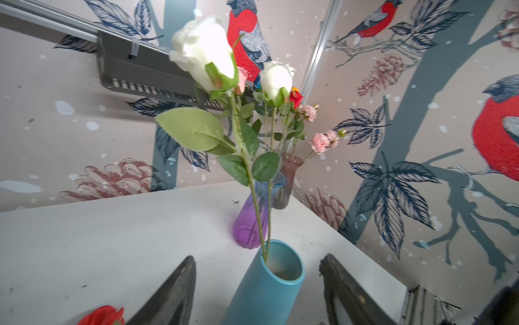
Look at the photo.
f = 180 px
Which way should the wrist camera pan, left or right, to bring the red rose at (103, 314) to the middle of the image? left
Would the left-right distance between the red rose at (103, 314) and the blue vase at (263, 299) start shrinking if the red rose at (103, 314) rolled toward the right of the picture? yes
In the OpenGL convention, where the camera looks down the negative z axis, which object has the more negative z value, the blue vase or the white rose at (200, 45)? the blue vase
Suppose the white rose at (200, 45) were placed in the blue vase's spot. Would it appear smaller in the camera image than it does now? yes
